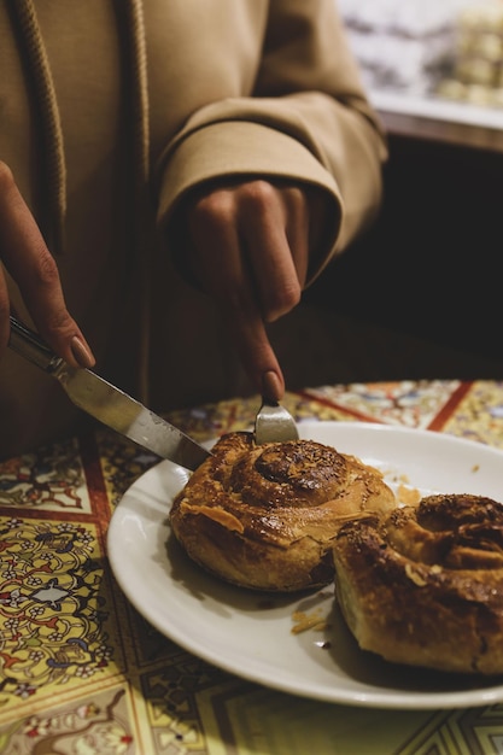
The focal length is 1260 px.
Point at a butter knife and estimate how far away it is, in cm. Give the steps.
Pixel: (107, 403)
Endpoints: (11, 335), (199, 463)
Apparent span = √((199 - 11)² + (463 - 335)²) = 227 px
Physical span ≈ 11.2 cm
Depth = focal length × physical span / apparent span = 1260 × 11.2 / 227 = 62.2 cm
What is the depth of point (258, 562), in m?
0.571
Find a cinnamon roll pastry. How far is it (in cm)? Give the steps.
Pixel: (274, 511)
Endpoints: (173, 531), (390, 490)
Apparent span = √((390 - 173)² + (531 - 490)²) = 221 px
Physical span ≈ 10.3 cm
Depth = focal length × physical span / apparent span = 1260 × 10.3 / 221 = 58.7 cm
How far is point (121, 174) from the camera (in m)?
0.792
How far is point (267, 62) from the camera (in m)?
0.899
